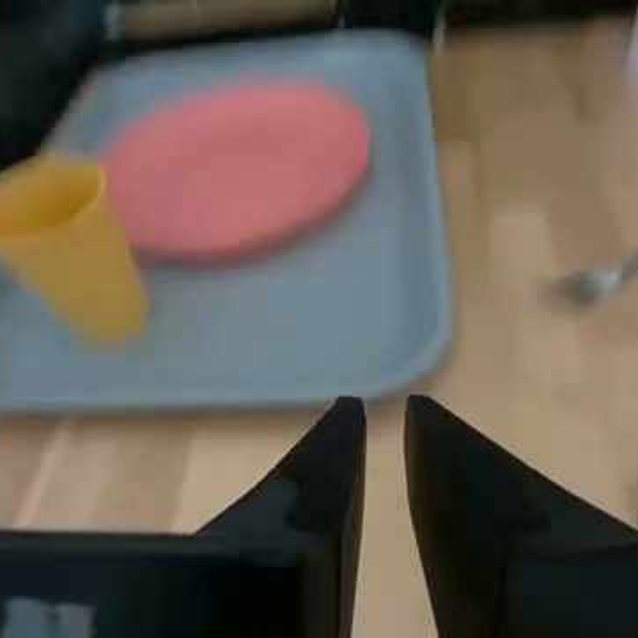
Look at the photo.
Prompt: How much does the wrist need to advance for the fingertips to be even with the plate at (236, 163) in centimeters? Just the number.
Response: 42.5

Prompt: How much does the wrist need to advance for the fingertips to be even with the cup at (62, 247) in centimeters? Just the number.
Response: 22.1

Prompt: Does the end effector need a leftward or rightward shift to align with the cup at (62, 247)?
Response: left

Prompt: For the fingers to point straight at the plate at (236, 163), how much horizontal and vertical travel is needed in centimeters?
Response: 9.3 left, then 1.5 up

